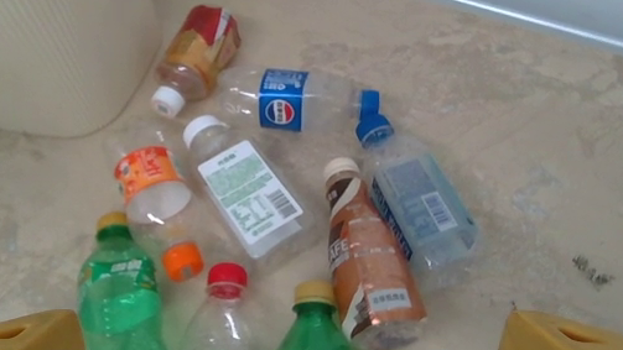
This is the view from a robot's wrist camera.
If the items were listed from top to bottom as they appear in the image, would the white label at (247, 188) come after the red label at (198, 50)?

yes

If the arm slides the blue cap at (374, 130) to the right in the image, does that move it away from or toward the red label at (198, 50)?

away from

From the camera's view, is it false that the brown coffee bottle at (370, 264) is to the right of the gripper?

no

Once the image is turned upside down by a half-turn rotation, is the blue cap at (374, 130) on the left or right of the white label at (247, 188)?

left

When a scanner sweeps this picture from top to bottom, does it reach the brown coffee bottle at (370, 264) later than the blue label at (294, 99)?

yes

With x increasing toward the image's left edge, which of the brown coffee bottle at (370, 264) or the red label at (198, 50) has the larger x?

the red label

